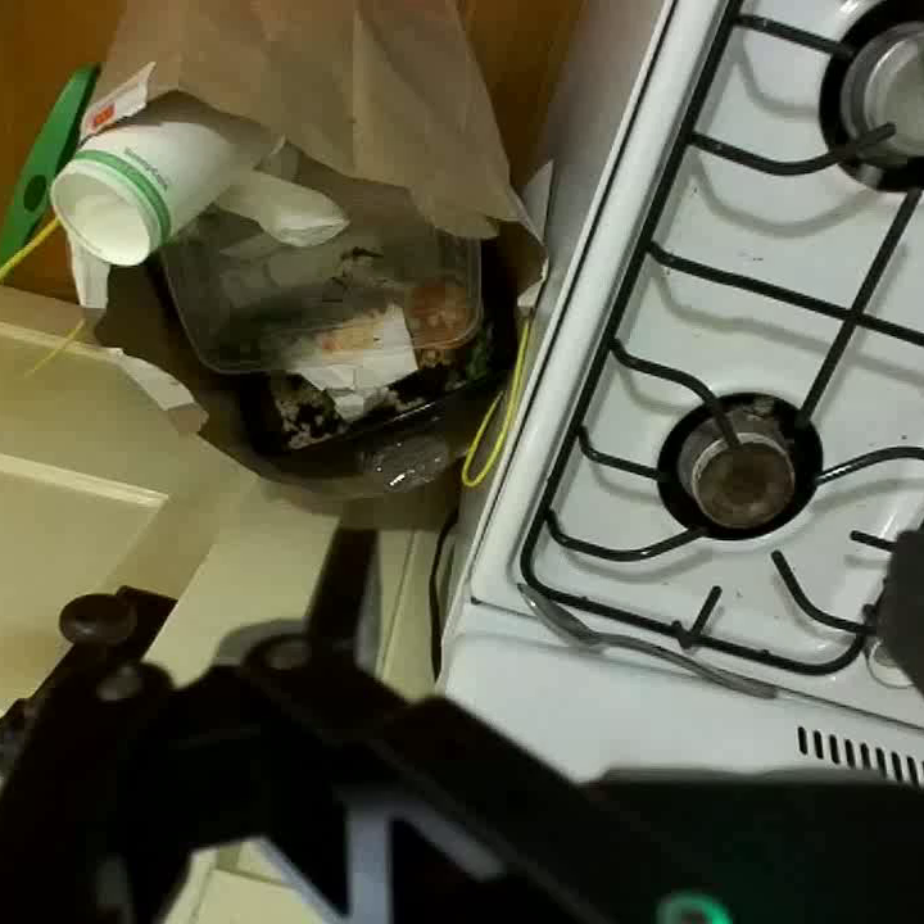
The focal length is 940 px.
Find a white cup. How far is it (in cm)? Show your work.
Location: (152, 171)
Edges: (71, 237), (220, 113)
Apparent span = √((220 - 71)² + (237 - 113)²) = 194 px
Real span ≈ 11.6 cm
Depth = focal length × real span / apparent span = 940 × 11.6 / 194 = 56.2 cm
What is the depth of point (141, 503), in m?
1.024
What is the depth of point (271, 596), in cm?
70.4
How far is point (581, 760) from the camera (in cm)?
55.0
